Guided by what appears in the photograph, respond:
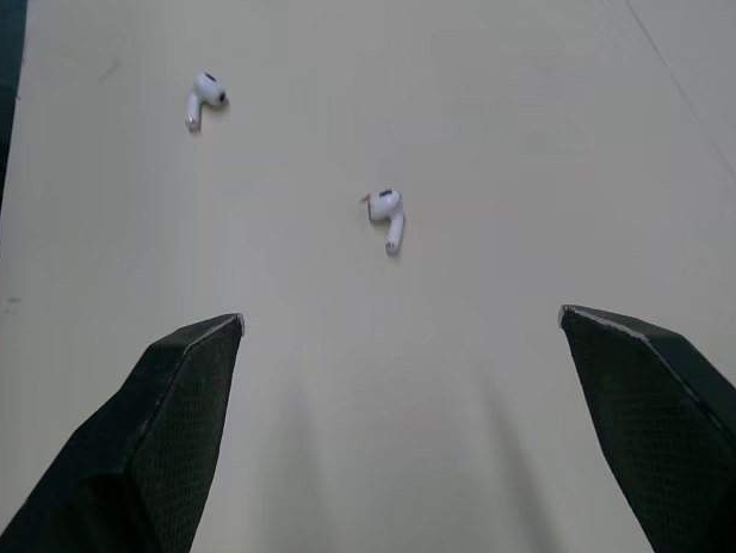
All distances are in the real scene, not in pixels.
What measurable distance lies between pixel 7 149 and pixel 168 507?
243 millimetres

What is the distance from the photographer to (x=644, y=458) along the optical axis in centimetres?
7.3

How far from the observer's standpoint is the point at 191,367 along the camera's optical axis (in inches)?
2.95

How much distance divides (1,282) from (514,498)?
0.224 meters

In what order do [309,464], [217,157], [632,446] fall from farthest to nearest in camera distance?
1. [217,157]
2. [309,464]
3. [632,446]

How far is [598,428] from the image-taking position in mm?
89

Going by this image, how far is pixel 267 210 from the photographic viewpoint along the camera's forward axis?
21.9 cm

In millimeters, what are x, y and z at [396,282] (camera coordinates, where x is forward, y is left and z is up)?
(210, -13, -3)

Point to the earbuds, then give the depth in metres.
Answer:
(204, 97), 0.234 metres

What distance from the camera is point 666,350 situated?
72mm

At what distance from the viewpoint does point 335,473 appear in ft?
0.556

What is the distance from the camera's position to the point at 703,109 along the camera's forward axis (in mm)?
293

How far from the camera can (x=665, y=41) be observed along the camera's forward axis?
31.8cm

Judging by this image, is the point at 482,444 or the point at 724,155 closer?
the point at 482,444

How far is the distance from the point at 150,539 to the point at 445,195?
19.9 centimetres

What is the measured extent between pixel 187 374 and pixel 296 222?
0.150 m

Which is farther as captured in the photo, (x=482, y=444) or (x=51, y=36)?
(x=51, y=36)

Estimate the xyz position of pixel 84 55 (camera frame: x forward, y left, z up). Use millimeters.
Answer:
(246, 152, 118)
